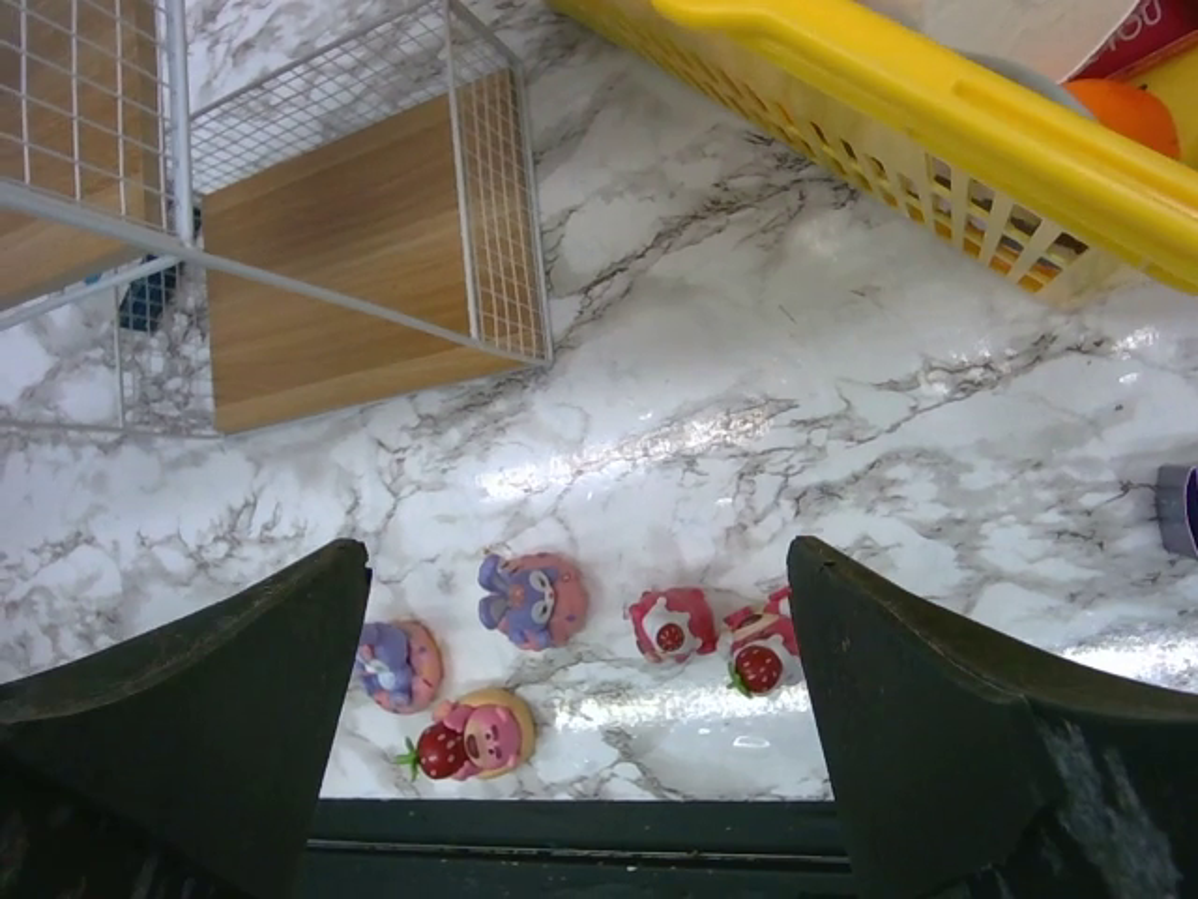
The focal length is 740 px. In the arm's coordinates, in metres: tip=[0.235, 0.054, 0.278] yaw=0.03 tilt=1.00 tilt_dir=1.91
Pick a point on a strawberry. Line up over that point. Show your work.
Strawberry: at (755, 669)
Where the gripper would land: (812, 515)
Offset right in the picture ≈ -0.014 m
Offset up in the picture ≈ -0.067 m
Picture right, in the arm's axes = (cos(yaw), sin(yaw)) = (cos(0.03), sin(0.03)) = (1.000, 0.030)
Picture up, in the arm's axes = (-sin(yaw), cos(yaw)) = (-0.030, 1.000)
Move = offset right · picture right + offset up · picture up = -0.014 · (1.000, 0.030) + (-0.067) · (-0.030, 1.000) = (-0.012, -0.067) m
New position = tip + move = (0.235, 0.054) + (-0.012, -0.067) = (0.223, -0.013) m
Length of the move = √((-0.012)² + (-0.067)²) = 0.068 m
Lined up to begin with (within 0.02 m)? 0.068 ≥ 0.02, so no
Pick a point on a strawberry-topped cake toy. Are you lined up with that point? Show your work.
Strawberry-topped cake toy: at (480, 735)
Where the gripper would land: (812, 515)
Offset right in the picture ≈ -0.187 m
Offset up in the picture ≈ -0.127 m
Picture right, in the arm's axes = (cos(yaw), sin(yaw)) = (cos(0.03), sin(0.03)) = (1.000, 0.030)
Picture up, in the arm's axes = (-sin(yaw), cos(yaw)) = (-0.030, 1.000)
Move = offset right · picture right + offset up · picture up = -0.187 · (1.000, 0.030) + (-0.127) · (-0.030, 1.000) = (-0.183, -0.133) m
New position = tip + move = (0.235, 0.054) + (-0.183, -0.133) = (0.052, -0.079) m
Length of the move = √((-0.183)² + (-0.133)²) = 0.226 m
Lined up (within 0.02 m)? 0.226 ≥ 0.02, so no
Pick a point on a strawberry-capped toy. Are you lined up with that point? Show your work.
Strawberry-capped toy: at (671, 618)
Where the gripper would land: (812, 515)
Offset right in the picture ≈ -0.060 m
Offset up in the picture ≈ -0.049 m
Picture right, in the arm's axes = (cos(yaw), sin(yaw)) = (cos(0.03), sin(0.03)) = (1.000, 0.030)
Picture up, in the arm's axes = (-sin(yaw), cos(yaw)) = (-0.030, 1.000)
Move = offset right · picture right + offset up · picture up = -0.060 · (1.000, 0.030) + (-0.049) · (-0.030, 1.000) = (-0.059, -0.051) m
New position = tip + move = (0.235, 0.054) + (-0.059, -0.051) = (0.176, 0.003) m
Length of the move = √((-0.059)² + (-0.051)²) = 0.078 m
Lined up (within 0.02 m)? 0.078 ≥ 0.02, so no
